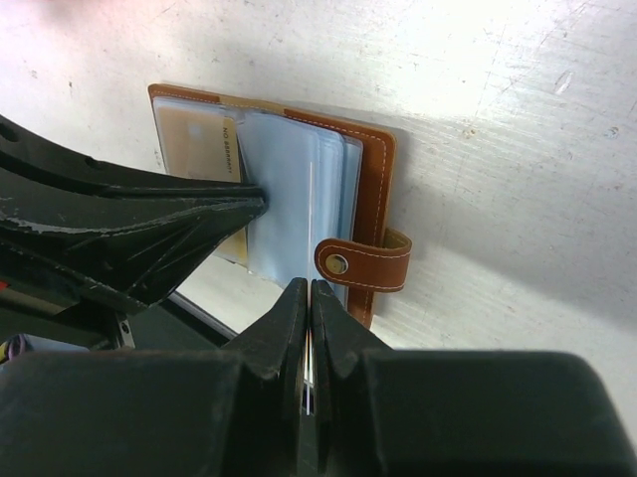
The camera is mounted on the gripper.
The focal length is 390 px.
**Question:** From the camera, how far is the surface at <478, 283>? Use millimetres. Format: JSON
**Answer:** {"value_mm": 166}

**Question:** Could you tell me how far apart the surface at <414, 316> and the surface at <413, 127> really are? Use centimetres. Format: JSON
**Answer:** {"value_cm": 9.2}

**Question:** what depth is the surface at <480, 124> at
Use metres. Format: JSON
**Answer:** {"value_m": 0.139}

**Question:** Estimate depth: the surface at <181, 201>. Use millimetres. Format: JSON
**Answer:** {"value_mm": 176}

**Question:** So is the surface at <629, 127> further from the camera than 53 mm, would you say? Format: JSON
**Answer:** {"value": true}

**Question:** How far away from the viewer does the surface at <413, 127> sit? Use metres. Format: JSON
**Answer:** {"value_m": 0.154}

